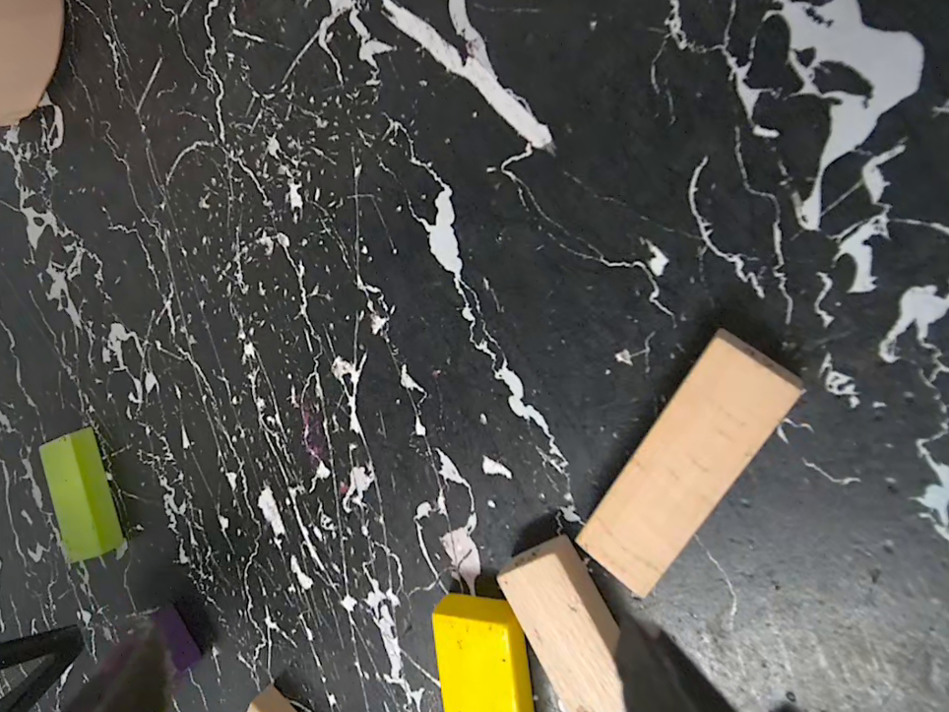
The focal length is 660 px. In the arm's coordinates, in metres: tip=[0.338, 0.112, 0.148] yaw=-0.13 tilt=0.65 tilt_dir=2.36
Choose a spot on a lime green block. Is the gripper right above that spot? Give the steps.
Lime green block: at (79, 495)
Going straight down, the gripper lands at: (624, 418)
Offset right in the image ~ -0.264 m
Offset up in the image ~ -0.075 m
Image right, in the arm's axes = (cos(yaw), sin(yaw)) = (cos(-0.13), sin(-0.13)) = (0.992, -0.130)
Image up, in the arm's axes = (-sin(yaw), cos(yaw)) = (0.130, 0.992)
Move = offset right * image right + offset up * image up = -0.264 * (0.992, -0.130) + (-0.075) * (0.130, 0.992) = (-0.272, -0.040) m
New position = tip + move = (0.338, 0.112) + (-0.272, -0.040) = (0.066, 0.072) m
Length of the move = sqrt((-0.272)**2 + (-0.040)**2) = 0.275 m
Lined up (within 0.02 m)? 0.275 >= 0.02, so no
